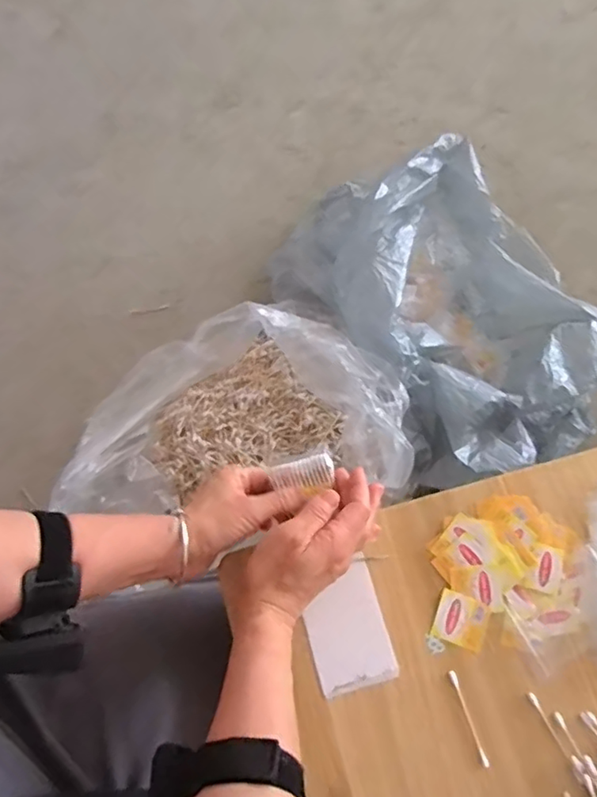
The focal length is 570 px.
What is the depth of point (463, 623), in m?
0.46
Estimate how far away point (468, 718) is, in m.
0.44
